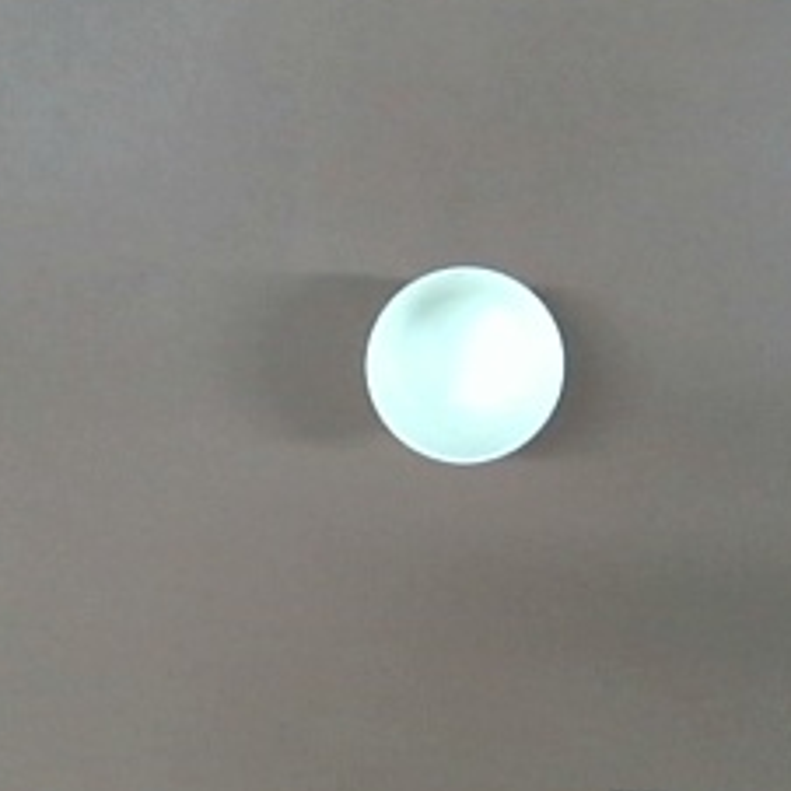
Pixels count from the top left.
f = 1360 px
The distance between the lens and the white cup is 57.8 cm.
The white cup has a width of 8.0 cm.
